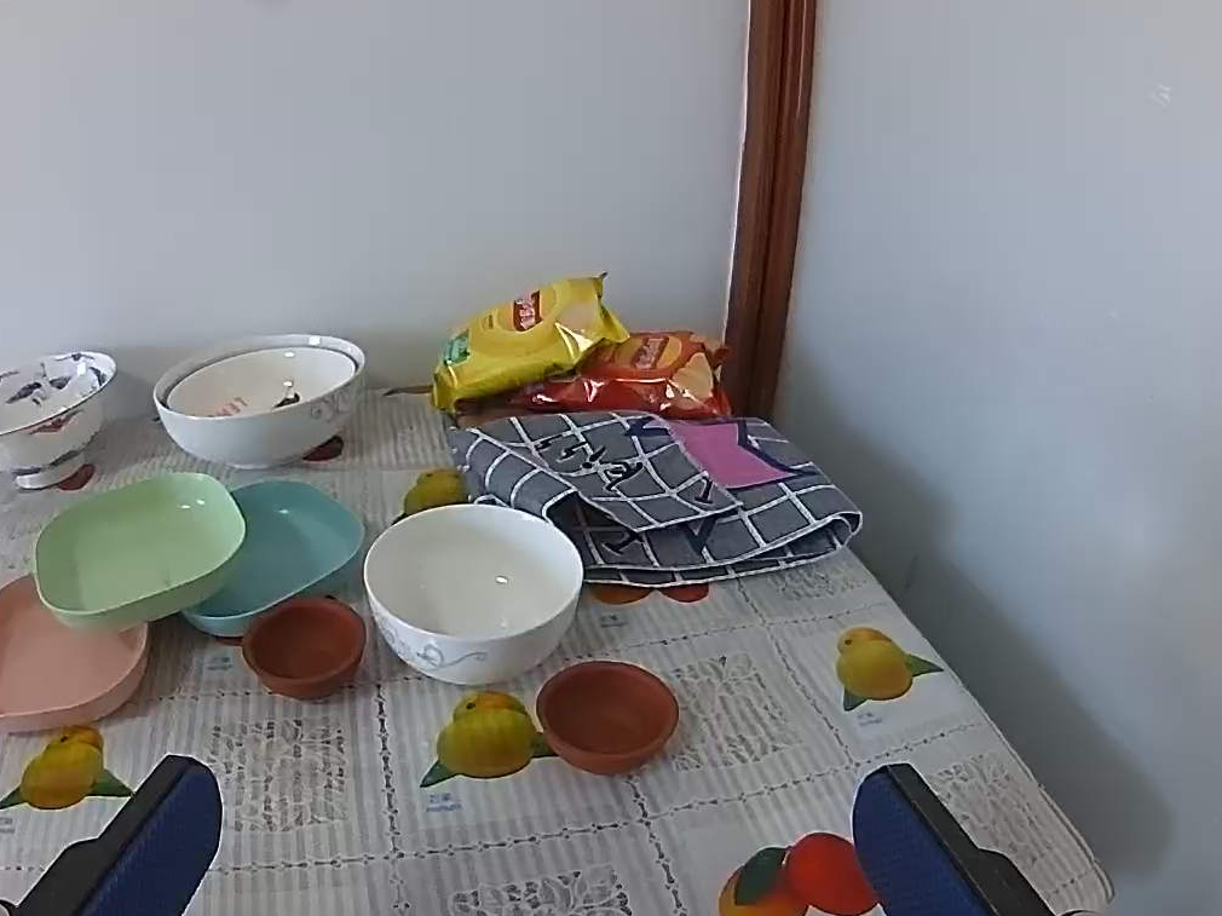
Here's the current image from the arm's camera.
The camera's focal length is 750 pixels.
To fit around the white bowl at (473, 587), the fingers should spread 11.8 centimetres.
Going straight from the teal plate at (305, 543) to the light green plate at (131, 554) covers 12.8 centimetres.
The image puts the light green plate at (131, 554) at a depth of 45.7 centimetres.
